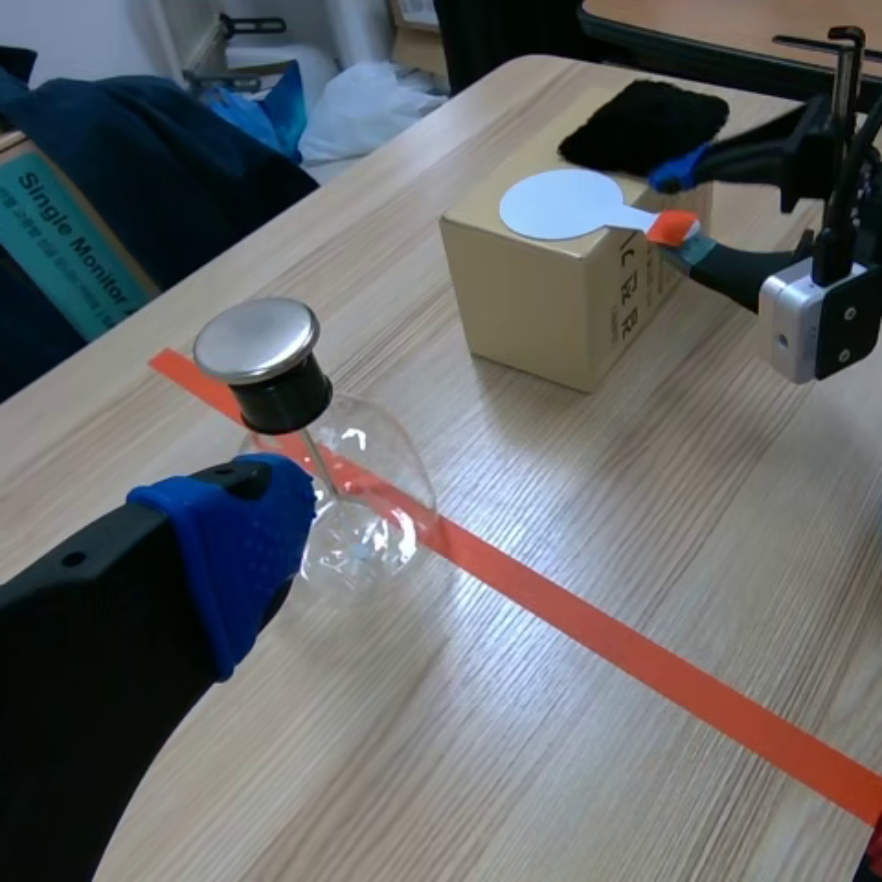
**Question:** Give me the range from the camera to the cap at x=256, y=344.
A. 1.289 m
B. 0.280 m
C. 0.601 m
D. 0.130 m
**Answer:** B.

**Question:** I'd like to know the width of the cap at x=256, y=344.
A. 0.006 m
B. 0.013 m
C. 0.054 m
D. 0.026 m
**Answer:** C.

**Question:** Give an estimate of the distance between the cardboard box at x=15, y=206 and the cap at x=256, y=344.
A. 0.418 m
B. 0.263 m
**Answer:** A.

